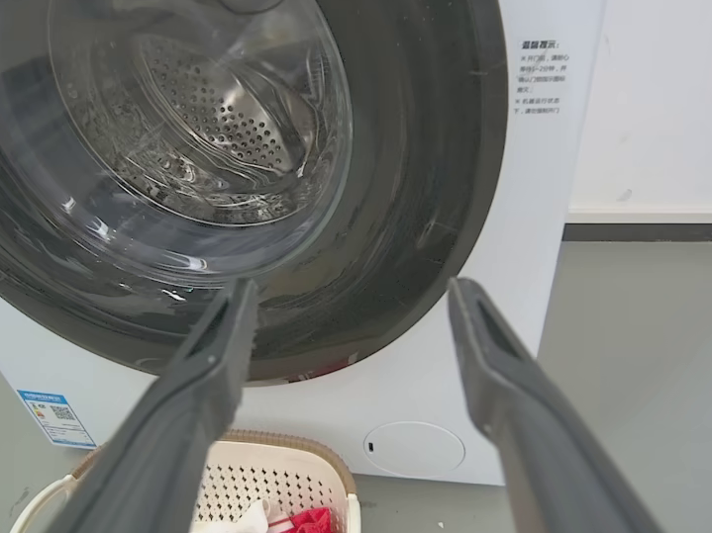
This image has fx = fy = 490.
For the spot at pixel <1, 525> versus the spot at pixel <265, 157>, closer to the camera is the spot at pixel <265, 157>.
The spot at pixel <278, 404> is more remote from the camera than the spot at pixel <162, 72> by 15.1 centimetres.
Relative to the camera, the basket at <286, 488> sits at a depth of 55.1 centimetres.
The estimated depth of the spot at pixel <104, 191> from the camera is 44.0 centimetres.
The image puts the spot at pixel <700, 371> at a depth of 73.7 centimetres.
